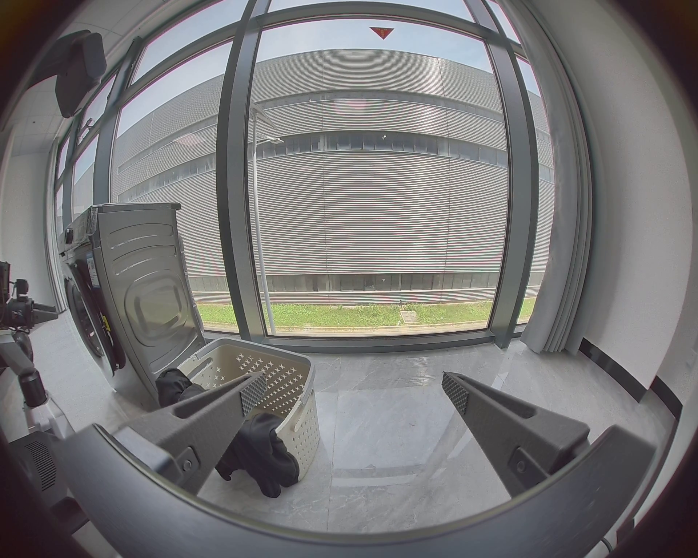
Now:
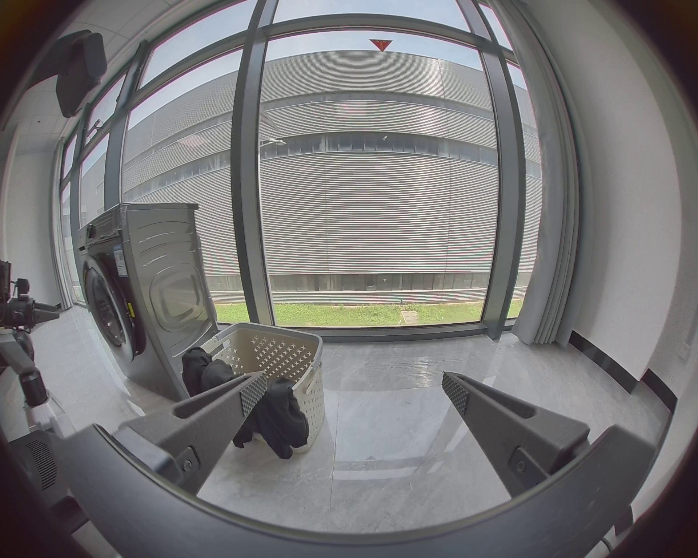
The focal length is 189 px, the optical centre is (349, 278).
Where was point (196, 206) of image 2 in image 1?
[180, 206]
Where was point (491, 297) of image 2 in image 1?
[500, 300]
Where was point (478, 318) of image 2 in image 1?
[484, 323]
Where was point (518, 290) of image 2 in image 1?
[529, 291]
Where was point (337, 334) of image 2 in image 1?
[334, 344]
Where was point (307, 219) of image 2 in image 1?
[300, 218]
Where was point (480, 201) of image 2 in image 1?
[490, 199]
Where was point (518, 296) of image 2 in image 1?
[529, 296]
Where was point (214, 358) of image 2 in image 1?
[192, 380]
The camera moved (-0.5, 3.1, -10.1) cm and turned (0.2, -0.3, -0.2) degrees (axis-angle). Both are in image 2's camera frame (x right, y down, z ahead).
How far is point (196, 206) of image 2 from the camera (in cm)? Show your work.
In image 1: (180, 206)
Lens distortion: too large to triangulate
Depth by eye ≈ 69.4 cm
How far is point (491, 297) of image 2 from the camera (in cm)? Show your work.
In image 1: (500, 300)
Lens distortion: too large to triangulate
Depth by eye ≈ 105.4 cm
